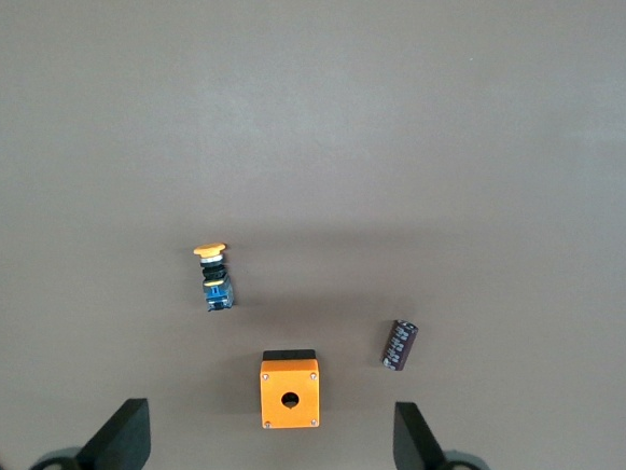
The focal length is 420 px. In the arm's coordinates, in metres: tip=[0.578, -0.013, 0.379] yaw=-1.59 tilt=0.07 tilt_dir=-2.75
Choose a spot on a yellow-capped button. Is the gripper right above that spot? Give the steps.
Yellow-capped button: at (208, 250)
Where the gripper would land: (283, 253)
Gap right in the image ≈ -0.091 m
Gap up in the image ≈ 0.010 m
Image right, in the arm's axes = (cos(yaw), sin(yaw)) = (cos(-1.59), sin(-1.59)) = (-0.019, -1.000)
Image up, in the arm's axes = (-sin(yaw), cos(yaw)) = (1.000, -0.019)
Move = gap right · image right + gap up · image up = -0.091 · (-0.019, -1.000) + 0.010 · (1.000, -0.019) = (0.012, 0.091) m
Target = tip + move = (0.578, -0.013) + (0.012, 0.091) = (0.590, 0.078) m
Length of the move = √(0.012² + 0.091²) = 0.092 m
Lined up (within 0.02 m)? 0.092 ≥ 0.02, so no
